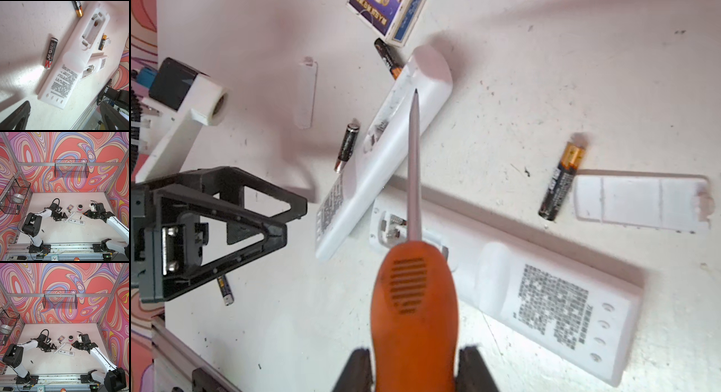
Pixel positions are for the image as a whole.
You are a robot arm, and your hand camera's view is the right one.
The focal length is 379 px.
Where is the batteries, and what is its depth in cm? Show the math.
Position in the image: (559, 181)
Edges: (546, 219), (577, 142)
Apparent size = √((577 − 546)² + (219 − 142)²) = 83 px
Real size ≈ 4.4 cm
Distance from the camera = focal length × real size ÷ apparent size = 379 × 4.4 ÷ 83 = 20.1 cm
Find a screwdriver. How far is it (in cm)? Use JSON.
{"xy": [414, 295], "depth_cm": 9.1}
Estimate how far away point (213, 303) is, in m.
0.526
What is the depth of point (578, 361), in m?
0.198
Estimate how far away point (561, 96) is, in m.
0.217
